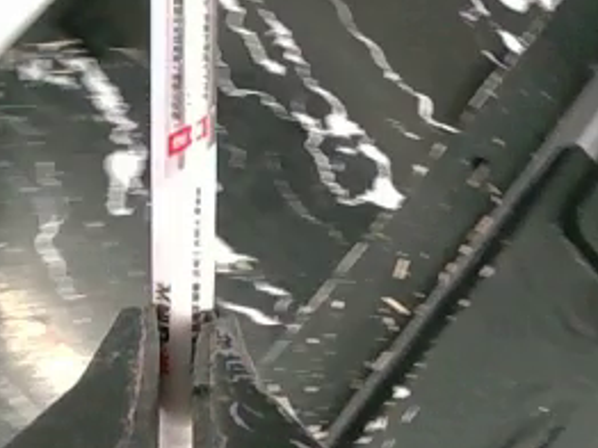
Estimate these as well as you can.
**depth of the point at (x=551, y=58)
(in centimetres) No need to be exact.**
37 centimetres.

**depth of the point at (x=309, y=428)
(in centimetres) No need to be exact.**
31 centimetres.

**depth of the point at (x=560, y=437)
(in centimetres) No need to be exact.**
35 centimetres.

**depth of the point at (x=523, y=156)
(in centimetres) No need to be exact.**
37 centimetres.

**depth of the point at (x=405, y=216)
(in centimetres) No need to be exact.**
33 centimetres.

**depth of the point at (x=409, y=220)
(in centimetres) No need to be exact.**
33 centimetres.

